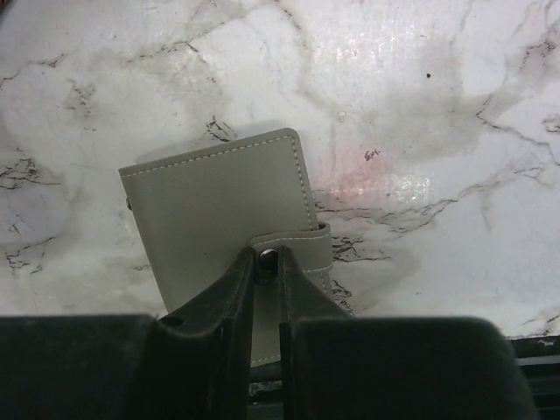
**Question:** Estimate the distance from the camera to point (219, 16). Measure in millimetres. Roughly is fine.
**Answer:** ~140 millimetres

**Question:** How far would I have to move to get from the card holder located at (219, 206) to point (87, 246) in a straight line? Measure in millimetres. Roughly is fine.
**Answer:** ~74 millimetres

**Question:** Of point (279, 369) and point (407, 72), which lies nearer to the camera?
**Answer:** point (407, 72)

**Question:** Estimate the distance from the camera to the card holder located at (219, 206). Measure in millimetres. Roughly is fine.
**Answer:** ~147 millimetres

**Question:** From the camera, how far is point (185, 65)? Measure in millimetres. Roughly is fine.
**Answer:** ~145 millimetres

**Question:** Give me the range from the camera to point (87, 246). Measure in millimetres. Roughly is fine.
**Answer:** ~167 millimetres

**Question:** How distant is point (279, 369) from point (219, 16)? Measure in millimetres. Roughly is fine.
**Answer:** ~180 millimetres

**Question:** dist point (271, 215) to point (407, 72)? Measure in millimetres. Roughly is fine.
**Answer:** ~85 millimetres

